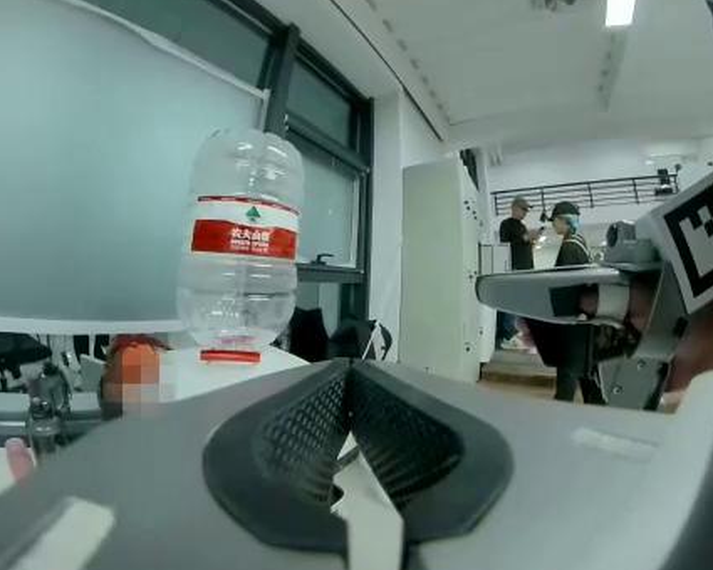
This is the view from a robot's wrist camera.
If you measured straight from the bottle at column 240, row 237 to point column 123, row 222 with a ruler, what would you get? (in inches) 28.1 inches
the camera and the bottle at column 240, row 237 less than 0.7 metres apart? Yes
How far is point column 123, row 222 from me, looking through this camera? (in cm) 68.2 centimetres
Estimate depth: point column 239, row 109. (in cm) 97.7 centimetres
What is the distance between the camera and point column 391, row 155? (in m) 1.695 metres
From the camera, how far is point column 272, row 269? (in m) 0.435 metres
